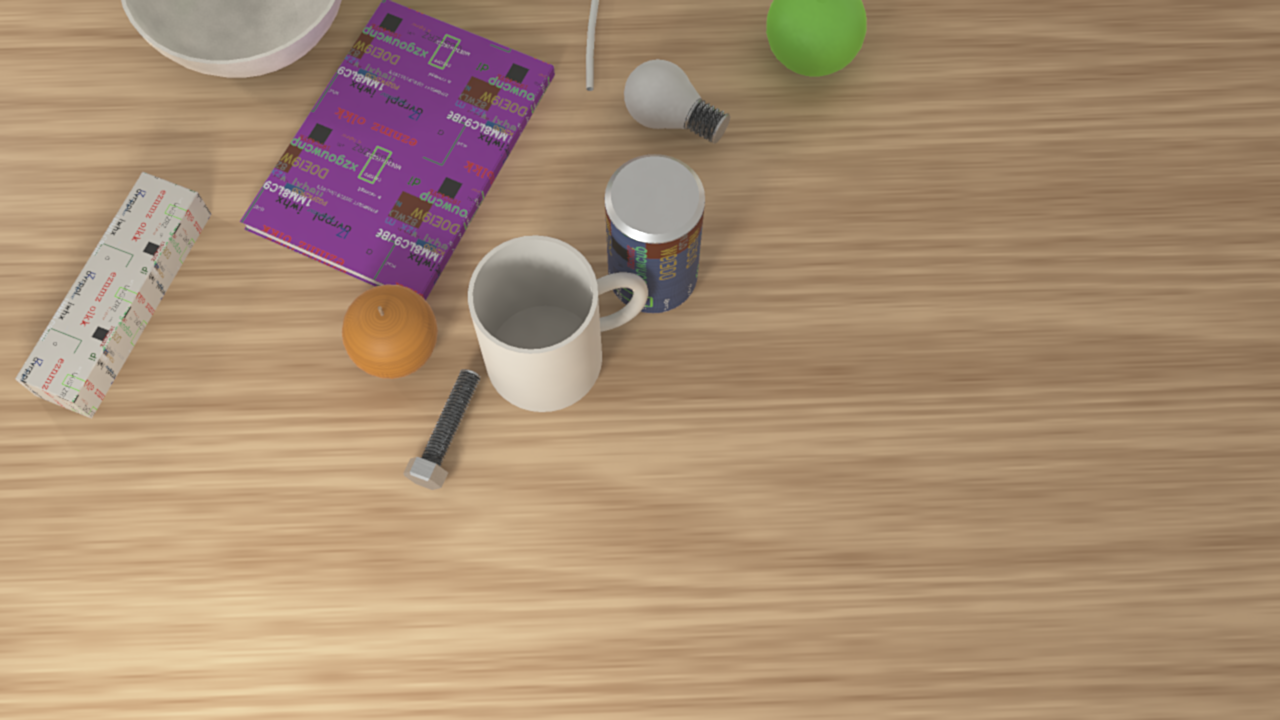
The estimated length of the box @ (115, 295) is 0.179 m.
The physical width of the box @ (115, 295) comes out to 0.055 m.
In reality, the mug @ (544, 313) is 0.104 m wide.
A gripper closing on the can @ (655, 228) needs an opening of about 0.063 m.
